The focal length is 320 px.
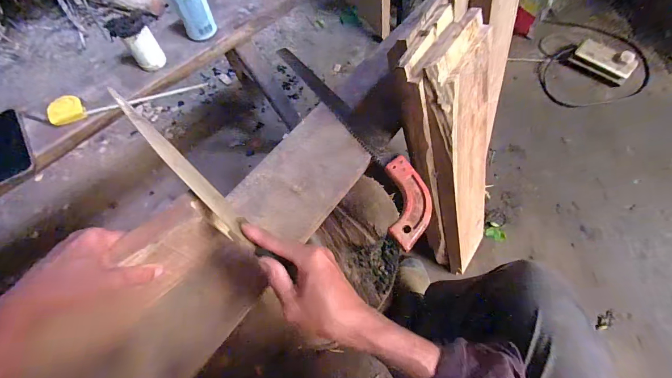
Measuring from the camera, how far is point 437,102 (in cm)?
44.9

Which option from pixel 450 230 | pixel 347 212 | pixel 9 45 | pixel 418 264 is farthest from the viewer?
pixel 9 45

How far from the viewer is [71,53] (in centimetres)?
149.8

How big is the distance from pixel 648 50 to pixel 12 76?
2714mm

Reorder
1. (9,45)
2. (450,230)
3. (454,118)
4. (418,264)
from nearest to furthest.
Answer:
(454,118) < (450,230) < (418,264) < (9,45)

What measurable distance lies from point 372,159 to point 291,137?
15.1 centimetres

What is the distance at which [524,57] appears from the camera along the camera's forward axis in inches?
53.34

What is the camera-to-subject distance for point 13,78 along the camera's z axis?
1.42m

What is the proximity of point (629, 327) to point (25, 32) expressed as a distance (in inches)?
98.64

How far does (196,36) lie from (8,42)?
1423mm

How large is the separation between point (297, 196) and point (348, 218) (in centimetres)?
13.6

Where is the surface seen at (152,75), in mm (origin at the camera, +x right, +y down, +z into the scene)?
(-383, -236, 660)

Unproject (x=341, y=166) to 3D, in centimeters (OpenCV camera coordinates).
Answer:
(0.9, -3.8, 53.6)

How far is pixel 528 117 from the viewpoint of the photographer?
53.14 inches

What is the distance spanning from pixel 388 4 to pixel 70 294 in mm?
1267

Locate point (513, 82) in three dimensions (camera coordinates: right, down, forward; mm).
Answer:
(797, -481, 1423)

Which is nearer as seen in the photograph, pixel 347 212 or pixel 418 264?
pixel 347 212

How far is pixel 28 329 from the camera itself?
29.2 cm

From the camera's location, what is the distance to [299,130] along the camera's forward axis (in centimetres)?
57.8

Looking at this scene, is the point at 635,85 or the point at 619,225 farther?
the point at 635,85

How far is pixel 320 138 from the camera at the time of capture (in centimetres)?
57.0

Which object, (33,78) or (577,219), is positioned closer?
(577,219)

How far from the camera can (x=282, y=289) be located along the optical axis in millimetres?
330
